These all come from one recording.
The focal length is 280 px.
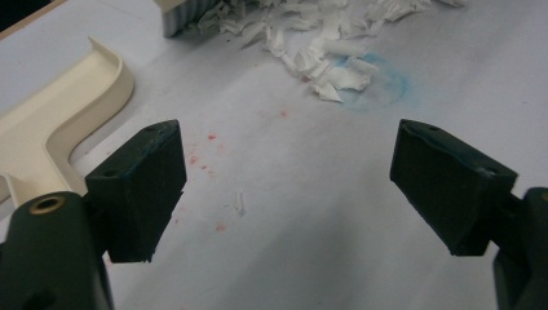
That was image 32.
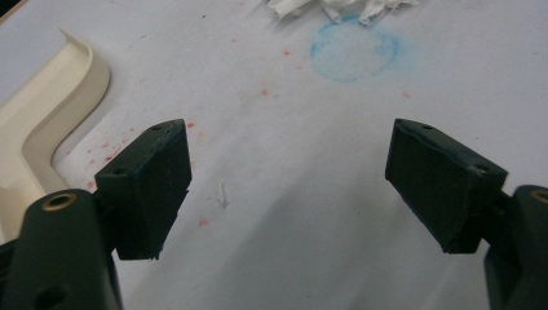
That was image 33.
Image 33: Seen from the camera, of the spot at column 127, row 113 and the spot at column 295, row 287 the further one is the spot at column 127, row 113.
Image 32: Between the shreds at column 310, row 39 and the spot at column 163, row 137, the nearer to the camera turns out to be the spot at column 163, row 137.
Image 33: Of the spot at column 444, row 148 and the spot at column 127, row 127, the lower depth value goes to the spot at column 444, row 148.
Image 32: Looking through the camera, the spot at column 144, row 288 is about 12.8 cm away.
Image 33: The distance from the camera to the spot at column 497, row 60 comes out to 12.4 cm.
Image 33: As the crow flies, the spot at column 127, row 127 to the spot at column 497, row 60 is 19.9 cm.
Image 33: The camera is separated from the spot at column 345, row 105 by 13.6 cm.
